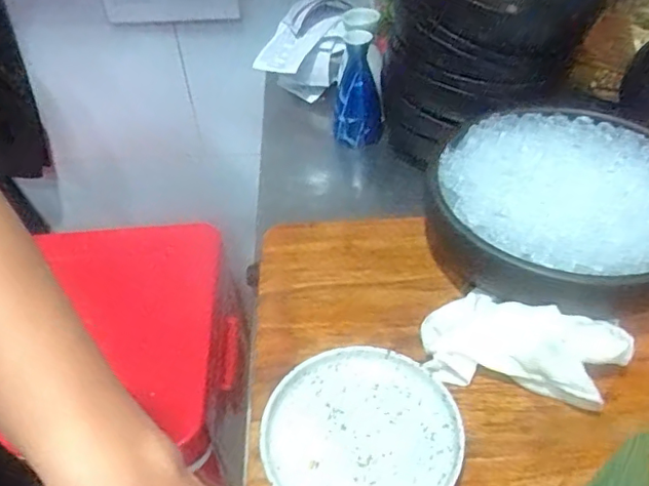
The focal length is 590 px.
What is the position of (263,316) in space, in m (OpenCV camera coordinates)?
(-0.053, 0.064, 0.511)

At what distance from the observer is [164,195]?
1.15 metres

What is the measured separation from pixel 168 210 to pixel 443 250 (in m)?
0.76

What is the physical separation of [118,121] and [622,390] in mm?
928

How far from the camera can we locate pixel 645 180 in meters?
0.50

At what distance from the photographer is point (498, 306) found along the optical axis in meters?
0.46

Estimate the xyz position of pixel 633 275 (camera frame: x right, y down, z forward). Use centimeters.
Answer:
(22.2, 2.3, 42.4)

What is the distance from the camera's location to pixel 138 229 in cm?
114.1

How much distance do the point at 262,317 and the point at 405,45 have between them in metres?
0.35

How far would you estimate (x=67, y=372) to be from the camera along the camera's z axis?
0.934ft

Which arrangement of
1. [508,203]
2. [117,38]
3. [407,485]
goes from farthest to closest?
[117,38] → [508,203] → [407,485]

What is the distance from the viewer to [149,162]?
111.3 centimetres

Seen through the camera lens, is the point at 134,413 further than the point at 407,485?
No

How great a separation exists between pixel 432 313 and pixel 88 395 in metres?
0.29

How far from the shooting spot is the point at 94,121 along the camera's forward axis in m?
1.08

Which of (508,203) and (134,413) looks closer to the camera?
(134,413)

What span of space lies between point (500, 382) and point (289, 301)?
186mm

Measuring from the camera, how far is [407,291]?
519 mm

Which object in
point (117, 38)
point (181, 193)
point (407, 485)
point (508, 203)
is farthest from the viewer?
point (181, 193)

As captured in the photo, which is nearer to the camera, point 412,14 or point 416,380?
point 416,380

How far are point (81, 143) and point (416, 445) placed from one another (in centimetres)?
92.6

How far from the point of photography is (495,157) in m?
0.53

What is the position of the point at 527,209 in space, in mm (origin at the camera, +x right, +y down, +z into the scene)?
(167, -27, 486)
